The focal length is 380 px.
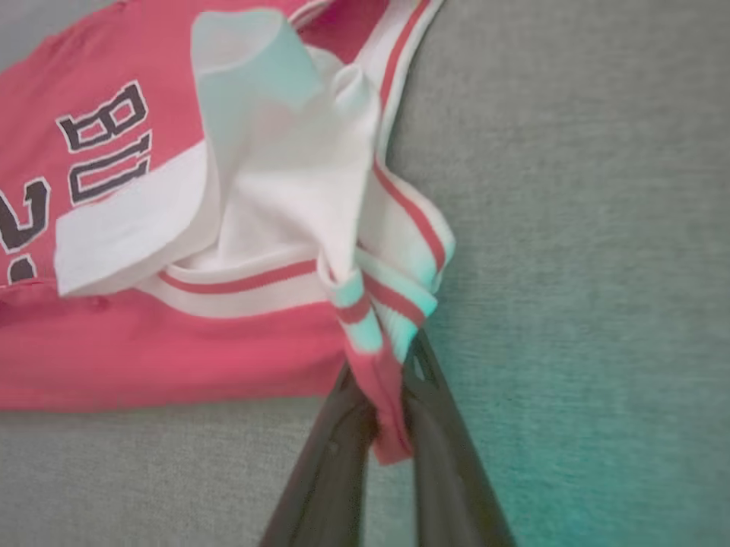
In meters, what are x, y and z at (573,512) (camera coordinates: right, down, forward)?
(0.059, 0.068, 0.097)

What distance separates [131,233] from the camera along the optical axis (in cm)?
13.6

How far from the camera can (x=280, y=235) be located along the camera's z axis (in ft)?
0.380

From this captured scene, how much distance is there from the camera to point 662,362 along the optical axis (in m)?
0.098

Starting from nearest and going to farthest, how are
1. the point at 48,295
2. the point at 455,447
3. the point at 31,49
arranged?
the point at 455,447 < the point at 48,295 < the point at 31,49

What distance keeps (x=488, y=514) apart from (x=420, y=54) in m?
0.155

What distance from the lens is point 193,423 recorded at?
145mm

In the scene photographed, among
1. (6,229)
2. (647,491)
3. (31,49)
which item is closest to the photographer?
(647,491)

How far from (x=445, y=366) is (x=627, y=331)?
0.054 meters

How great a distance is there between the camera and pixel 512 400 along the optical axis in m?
0.109

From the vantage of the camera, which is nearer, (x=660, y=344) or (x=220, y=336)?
(x=660, y=344)

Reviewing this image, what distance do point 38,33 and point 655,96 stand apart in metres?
0.372

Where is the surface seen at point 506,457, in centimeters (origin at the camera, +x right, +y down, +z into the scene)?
(4.2, 5.5, 10.6)

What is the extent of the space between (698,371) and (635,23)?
116 mm

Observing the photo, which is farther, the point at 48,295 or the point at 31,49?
the point at 31,49

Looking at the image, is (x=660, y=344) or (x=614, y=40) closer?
(x=660, y=344)

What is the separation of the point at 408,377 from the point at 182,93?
0.169 metres

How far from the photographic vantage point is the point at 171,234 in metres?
0.127

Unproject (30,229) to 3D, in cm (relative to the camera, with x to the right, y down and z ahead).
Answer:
(-17.3, -2.3, 19.9)

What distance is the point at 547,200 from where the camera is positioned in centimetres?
11.9

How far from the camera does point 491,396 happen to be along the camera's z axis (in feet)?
0.364

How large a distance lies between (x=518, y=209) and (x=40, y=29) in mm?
350

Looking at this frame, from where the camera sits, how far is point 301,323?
0.114m
